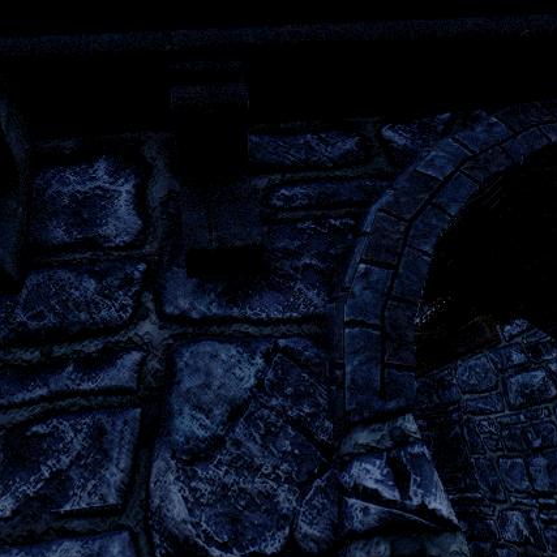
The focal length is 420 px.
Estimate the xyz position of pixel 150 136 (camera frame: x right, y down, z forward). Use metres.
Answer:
(-0.65, -0.71, 2.05)

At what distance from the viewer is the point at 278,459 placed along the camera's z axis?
1.50 metres

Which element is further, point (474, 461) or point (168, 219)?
point (474, 461)

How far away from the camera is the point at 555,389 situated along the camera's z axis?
676cm

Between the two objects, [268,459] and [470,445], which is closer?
[268,459]

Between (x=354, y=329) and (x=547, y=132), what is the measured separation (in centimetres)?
150

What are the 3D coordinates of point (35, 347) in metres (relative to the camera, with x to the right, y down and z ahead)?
(-0.95, 0.27, 1.53)

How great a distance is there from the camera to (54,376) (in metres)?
1.49

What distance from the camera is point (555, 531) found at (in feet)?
22.8

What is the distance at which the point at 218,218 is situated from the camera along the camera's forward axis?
171cm

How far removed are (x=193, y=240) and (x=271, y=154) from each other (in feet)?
2.42

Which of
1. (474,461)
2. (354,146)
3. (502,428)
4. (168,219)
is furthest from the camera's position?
(474,461)

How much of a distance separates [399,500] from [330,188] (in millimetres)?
1338

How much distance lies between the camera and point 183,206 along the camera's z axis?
174cm

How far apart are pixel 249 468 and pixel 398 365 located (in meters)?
0.68

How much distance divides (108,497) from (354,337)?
1.06 metres

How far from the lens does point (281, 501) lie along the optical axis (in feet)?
4.72

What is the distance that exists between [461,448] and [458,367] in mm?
1731

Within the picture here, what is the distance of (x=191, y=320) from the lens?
167 cm

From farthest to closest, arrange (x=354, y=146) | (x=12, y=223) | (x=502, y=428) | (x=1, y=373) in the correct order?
(x=502, y=428) > (x=354, y=146) > (x=12, y=223) > (x=1, y=373)

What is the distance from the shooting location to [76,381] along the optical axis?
1.50 meters

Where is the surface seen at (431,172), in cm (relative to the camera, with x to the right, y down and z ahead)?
(69, -49, 206)
